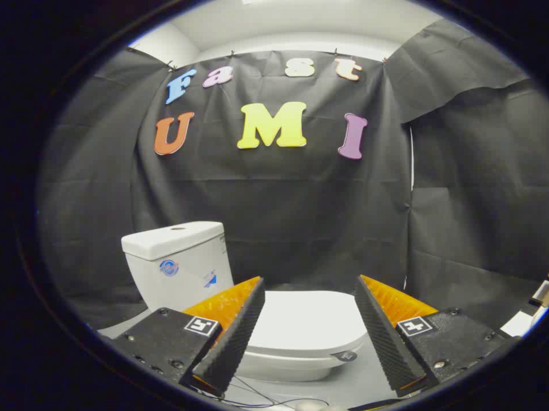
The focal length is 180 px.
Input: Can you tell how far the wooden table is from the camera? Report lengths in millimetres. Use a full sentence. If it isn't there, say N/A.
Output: N/A
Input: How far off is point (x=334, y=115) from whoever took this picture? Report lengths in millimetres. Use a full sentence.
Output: The distance from the camera to point (x=334, y=115) is 915mm.
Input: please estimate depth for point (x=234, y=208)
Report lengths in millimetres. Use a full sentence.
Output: Seen from the camera, point (x=234, y=208) lies at a depth of 1061mm.
